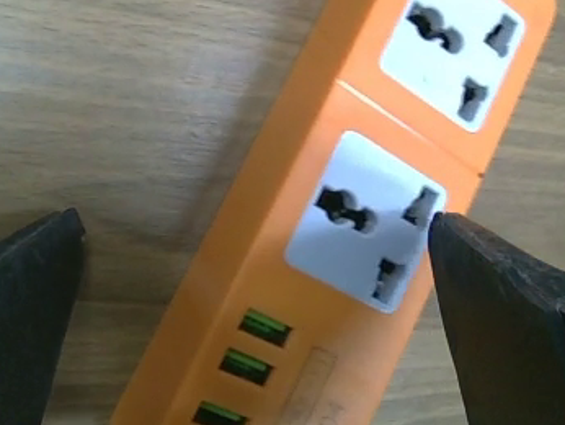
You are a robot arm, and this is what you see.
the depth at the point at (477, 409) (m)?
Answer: 0.123 meters
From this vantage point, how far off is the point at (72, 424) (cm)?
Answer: 16.0 centimeters
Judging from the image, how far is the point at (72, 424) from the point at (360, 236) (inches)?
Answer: 3.3 inches
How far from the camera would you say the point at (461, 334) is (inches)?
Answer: 5.2 inches
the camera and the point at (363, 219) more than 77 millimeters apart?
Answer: Yes
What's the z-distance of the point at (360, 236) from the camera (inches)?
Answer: 5.9 inches
